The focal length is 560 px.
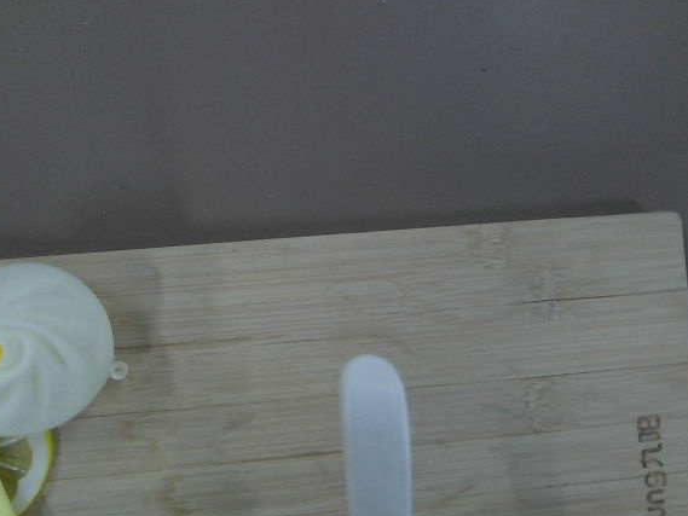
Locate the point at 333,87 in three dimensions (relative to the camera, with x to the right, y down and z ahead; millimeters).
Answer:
(-5, -74, 244)

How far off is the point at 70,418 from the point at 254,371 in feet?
0.235

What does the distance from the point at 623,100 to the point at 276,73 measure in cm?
15.6

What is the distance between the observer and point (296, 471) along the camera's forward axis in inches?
8.73

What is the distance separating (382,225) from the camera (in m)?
0.243

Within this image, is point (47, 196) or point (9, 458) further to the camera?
point (47, 196)

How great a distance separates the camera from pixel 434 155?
246 mm

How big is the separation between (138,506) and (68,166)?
0.140 metres

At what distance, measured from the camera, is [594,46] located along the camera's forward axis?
25.4cm

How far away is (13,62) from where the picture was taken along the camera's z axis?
234 mm

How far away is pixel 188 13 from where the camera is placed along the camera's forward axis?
0.241 m

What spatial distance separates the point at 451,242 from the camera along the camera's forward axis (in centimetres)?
23.1

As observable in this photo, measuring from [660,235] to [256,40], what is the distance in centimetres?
19.1

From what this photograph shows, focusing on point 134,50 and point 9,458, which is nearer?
point 9,458

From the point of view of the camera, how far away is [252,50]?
0.794 ft

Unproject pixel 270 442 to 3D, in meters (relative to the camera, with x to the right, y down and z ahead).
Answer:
(-0.029, 0.073, 0.221)

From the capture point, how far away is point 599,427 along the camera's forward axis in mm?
233

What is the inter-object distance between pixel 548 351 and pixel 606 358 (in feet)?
0.082

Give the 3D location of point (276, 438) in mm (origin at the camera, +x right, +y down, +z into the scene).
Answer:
(-27, 71, 222)

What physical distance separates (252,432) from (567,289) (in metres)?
0.141
